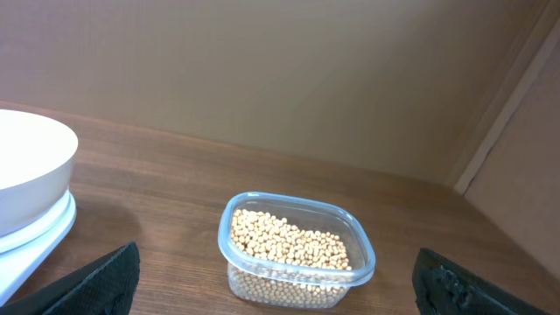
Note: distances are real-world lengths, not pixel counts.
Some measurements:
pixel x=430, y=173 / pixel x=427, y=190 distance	64 millimetres
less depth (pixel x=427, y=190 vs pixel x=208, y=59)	Pixel x=208, y=59
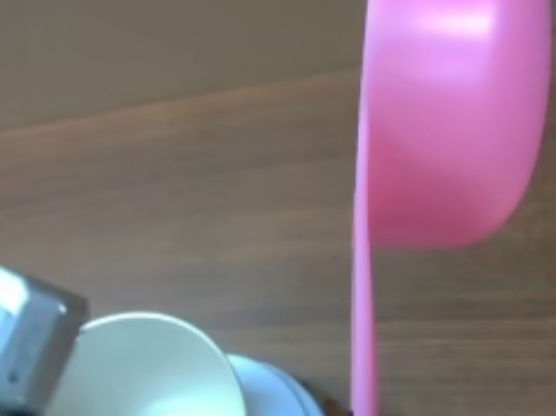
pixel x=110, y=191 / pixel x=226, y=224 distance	130 millimetres
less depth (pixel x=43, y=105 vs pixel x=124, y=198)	Pixel x=124, y=198
